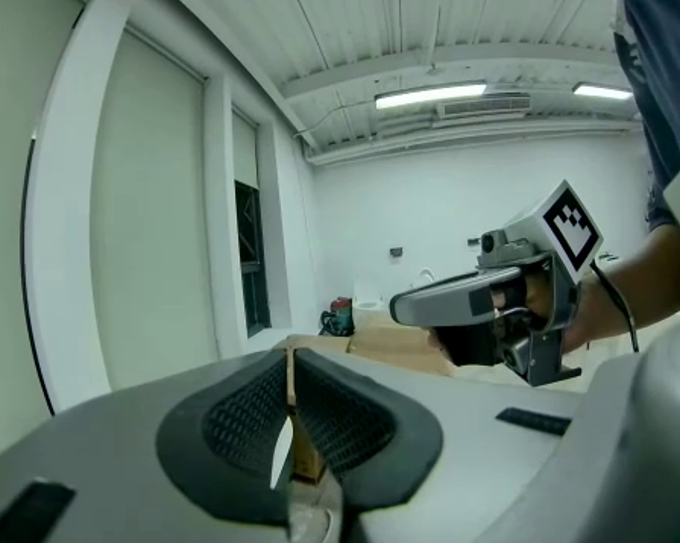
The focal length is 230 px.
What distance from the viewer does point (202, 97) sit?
43.36 inches

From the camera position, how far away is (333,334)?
9.714ft

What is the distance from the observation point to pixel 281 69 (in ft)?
4.847

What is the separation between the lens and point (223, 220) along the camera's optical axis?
1.208m

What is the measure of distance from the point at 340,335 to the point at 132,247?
2.534 metres

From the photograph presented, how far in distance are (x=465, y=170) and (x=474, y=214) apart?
62.7 centimetres

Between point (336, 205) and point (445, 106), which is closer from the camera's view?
point (445, 106)

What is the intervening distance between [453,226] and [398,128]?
151.3 cm

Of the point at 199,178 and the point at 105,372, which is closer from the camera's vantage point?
the point at 105,372

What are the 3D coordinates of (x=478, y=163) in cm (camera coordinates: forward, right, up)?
(296.0, 205.4, 146.1)

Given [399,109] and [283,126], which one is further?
[399,109]

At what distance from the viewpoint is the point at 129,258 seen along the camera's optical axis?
73.1cm

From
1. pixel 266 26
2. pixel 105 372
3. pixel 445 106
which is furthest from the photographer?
pixel 445 106

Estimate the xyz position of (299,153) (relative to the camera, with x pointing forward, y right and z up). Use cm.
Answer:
(259.4, -45.8, 146.5)

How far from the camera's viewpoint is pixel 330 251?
331.6cm

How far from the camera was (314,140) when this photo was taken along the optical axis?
2741mm

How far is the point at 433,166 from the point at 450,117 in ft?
2.404

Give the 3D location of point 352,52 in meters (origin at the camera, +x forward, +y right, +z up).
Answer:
(1.448, 0.214, 1.808)

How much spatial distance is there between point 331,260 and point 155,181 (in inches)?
103.21

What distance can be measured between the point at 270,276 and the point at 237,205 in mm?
713

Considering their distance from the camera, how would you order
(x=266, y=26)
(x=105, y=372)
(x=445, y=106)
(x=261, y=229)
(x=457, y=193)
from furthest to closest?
(x=457, y=193) → (x=445, y=106) → (x=261, y=229) → (x=266, y=26) → (x=105, y=372)

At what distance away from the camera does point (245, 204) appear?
1862 mm

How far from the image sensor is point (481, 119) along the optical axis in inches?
91.28
